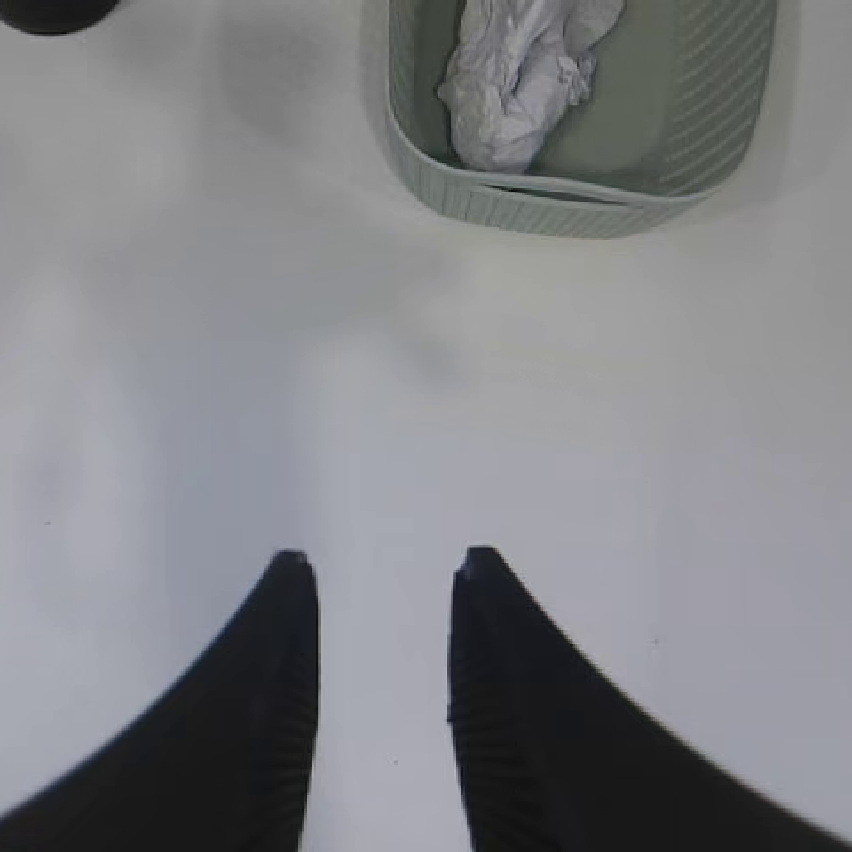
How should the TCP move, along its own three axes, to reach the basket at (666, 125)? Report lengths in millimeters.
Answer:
146 millimetres right / 15 millimetres up / 339 millimetres forward
